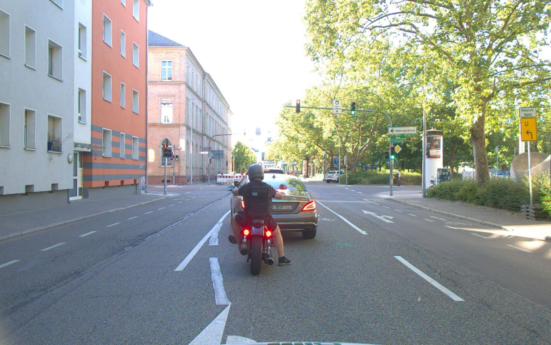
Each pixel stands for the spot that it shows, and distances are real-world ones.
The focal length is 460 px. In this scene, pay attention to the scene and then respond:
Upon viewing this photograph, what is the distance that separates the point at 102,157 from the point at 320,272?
61.4ft

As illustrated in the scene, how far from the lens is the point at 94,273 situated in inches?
282

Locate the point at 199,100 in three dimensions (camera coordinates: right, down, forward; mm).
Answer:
(-9998, -8114, 57363)

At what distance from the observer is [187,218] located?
51.3 ft

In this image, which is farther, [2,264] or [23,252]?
[23,252]

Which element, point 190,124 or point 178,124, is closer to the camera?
point 178,124

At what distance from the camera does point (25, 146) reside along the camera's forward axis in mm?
16018

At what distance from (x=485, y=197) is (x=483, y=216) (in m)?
3.75

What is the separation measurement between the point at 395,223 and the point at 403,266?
685 centimetres

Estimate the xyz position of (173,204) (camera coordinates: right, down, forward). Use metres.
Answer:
(-4.93, 1.55, 21.46)

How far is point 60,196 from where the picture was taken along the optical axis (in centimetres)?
1885

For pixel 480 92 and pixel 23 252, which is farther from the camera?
pixel 480 92

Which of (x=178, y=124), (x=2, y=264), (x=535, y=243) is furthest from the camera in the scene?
(x=178, y=124)

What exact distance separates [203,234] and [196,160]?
44.4 m

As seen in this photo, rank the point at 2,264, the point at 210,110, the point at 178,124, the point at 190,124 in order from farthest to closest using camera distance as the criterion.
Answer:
the point at 210,110 > the point at 190,124 > the point at 178,124 > the point at 2,264

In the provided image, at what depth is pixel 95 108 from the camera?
22.2m

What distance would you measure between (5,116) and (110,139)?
953 cm

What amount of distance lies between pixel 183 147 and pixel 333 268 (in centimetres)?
4224

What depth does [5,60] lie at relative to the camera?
14.6 metres

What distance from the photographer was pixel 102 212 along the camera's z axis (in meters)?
16.8

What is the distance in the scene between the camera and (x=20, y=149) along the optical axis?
50.7 ft

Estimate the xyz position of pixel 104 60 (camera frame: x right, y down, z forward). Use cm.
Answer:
(-883, -522, 2328)

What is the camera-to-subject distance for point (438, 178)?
89.4 feet
